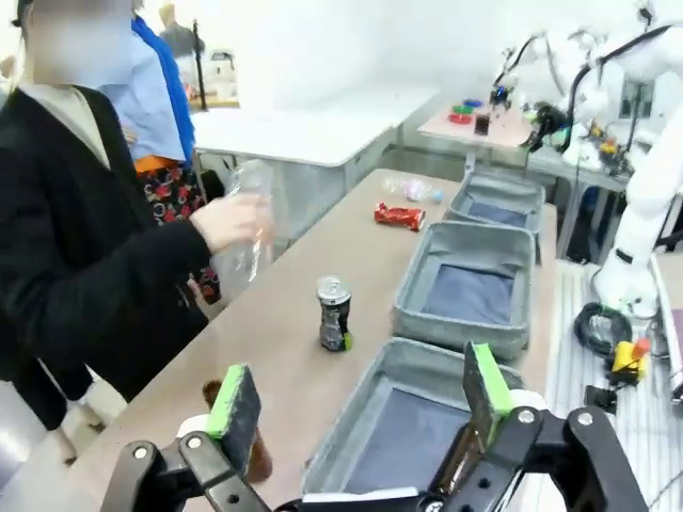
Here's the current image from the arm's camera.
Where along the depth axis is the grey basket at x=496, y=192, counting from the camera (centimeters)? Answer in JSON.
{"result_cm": 102.4}
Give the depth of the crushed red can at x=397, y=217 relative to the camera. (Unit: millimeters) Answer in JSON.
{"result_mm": 939}
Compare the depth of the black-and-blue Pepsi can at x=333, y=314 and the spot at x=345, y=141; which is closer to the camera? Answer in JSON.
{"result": "black-and-blue Pepsi can at x=333, y=314"}
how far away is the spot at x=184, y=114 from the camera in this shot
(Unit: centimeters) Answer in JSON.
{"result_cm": 135.8}
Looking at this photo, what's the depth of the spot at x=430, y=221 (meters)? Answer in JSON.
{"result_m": 0.980}
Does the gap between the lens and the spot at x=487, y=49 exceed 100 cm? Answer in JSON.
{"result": true}
